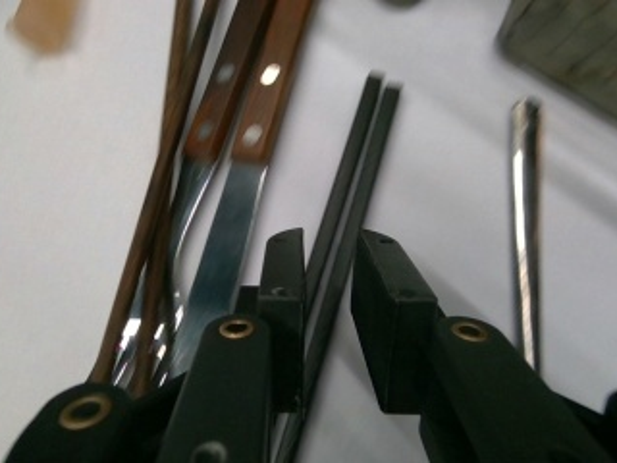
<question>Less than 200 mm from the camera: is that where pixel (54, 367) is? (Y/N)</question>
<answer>Y</answer>
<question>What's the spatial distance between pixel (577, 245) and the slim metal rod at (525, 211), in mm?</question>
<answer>18 mm</answer>
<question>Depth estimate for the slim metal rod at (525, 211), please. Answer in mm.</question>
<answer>136 mm</answer>
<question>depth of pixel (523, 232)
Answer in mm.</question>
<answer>133 mm</answer>
